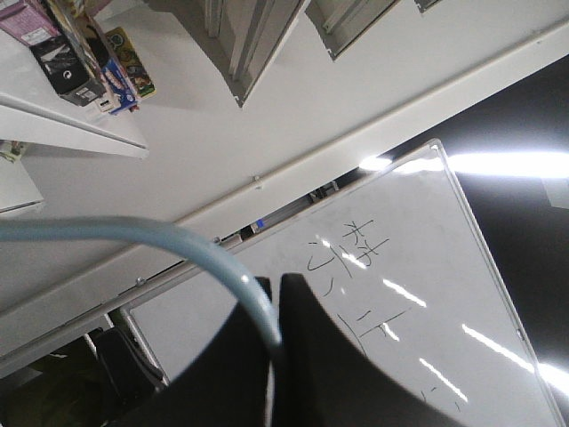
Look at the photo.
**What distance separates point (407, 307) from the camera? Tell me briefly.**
Point (407, 307) lies at roughly 1.09 m from the camera.

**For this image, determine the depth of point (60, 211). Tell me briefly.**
Point (60, 211) is at a depth of 1.27 m.

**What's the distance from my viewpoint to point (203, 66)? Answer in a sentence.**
As far as I can tell, point (203, 66) is 1.27 m from the camera.

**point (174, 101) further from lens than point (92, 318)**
Yes.

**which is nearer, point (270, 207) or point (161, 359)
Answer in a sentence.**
Of point (270, 207) and point (161, 359), the shallower in depth is point (161, 359).

